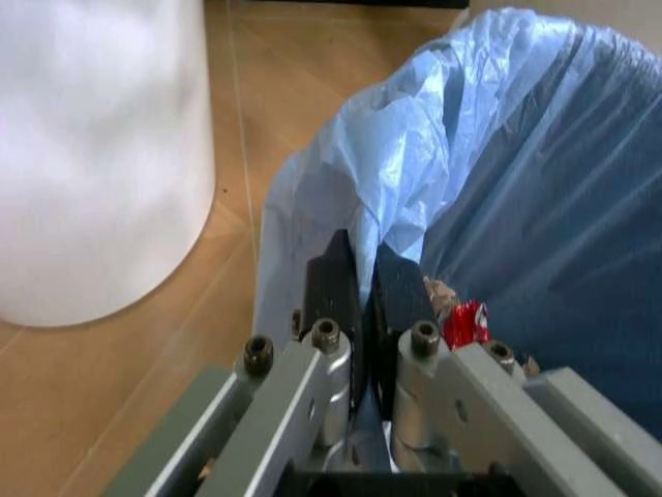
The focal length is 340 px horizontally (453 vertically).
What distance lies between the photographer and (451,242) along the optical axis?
24.7 centimetres

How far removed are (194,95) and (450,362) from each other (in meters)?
0.35

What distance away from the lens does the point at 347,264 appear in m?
0.11

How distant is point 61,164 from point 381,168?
270 mm

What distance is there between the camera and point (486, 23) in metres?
0.13

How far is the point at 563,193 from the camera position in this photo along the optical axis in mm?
196

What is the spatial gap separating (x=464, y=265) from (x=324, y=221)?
16.5 centimetres

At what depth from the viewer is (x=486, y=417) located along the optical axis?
0.216 feet

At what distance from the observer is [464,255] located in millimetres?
252

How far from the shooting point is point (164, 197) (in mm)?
354

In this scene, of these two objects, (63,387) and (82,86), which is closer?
(82,86)

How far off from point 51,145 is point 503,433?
1.011ft

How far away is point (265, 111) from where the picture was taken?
0.58m

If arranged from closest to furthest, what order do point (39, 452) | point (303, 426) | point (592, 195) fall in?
1. point (303, 426)
2. point (592, 195)
3. point (39, 452)

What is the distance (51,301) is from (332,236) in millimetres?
364

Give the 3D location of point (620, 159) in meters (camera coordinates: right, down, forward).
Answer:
(0.154, -0.036, 0.174)

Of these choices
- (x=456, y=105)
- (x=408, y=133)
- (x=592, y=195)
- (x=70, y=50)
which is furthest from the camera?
(x=70, y=50)

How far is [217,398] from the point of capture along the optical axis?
0.244 feet

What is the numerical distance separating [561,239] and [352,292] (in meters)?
0.18

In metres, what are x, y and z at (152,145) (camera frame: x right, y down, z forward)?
(-0.163, -0.073, 0.308)

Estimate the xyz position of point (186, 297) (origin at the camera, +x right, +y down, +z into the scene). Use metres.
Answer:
(-0.181, 0.045, 0.427)

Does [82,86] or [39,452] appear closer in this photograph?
[82,86]
